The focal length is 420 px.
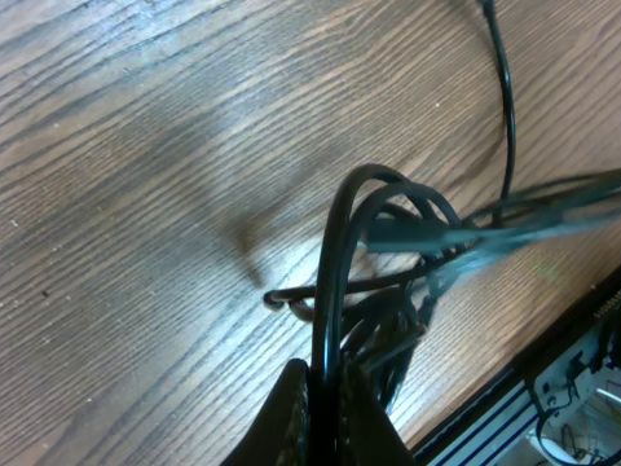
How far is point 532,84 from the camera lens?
27.3cm

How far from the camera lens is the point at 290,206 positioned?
0.240m

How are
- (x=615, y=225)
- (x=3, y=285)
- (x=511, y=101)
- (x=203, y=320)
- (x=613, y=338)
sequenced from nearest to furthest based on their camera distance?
(x=3, y=285) → (x=203, y=320) → (x=511, y=101) → (x=613, y=338) → (x=615, y=225)

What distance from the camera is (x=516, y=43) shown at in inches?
10.23

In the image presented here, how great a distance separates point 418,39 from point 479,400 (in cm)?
27.8

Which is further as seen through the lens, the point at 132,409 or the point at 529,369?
the point at 529,369

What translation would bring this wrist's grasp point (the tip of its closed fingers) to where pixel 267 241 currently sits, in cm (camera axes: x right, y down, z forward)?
(-2.8, -2.9, 14.7)

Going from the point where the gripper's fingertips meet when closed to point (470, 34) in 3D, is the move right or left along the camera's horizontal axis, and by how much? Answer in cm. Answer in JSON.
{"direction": "right", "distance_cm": 9.2}

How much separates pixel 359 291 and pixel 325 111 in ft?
0.363

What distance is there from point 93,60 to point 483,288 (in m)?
0.283

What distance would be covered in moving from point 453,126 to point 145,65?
179 millimetres

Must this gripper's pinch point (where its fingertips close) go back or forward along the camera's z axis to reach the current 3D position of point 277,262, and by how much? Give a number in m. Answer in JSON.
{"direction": "forward", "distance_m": 0.152}

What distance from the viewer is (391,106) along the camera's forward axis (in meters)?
0.244

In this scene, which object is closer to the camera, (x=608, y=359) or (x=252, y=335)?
(x=252, y=335)

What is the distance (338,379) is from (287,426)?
0.074ft

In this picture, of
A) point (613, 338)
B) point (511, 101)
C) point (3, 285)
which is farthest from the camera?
point (613, 338)

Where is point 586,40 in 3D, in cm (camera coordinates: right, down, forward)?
(19.0, -13.2, 27.8)

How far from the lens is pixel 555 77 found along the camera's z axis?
0.278 meters

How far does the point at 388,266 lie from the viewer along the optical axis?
0.893ft

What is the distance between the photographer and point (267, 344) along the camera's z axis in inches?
10.29

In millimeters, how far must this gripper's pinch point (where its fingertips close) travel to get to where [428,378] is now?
253

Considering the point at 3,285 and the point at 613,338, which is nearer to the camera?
the point at 3,285

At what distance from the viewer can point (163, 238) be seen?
222mm

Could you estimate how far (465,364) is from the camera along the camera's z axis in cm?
32.9

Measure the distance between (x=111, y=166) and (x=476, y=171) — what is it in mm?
219

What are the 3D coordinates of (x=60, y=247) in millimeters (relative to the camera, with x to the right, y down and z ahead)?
(-120, 7, 206)

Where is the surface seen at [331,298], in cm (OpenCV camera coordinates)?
(0.5, 1.5, 9.5)
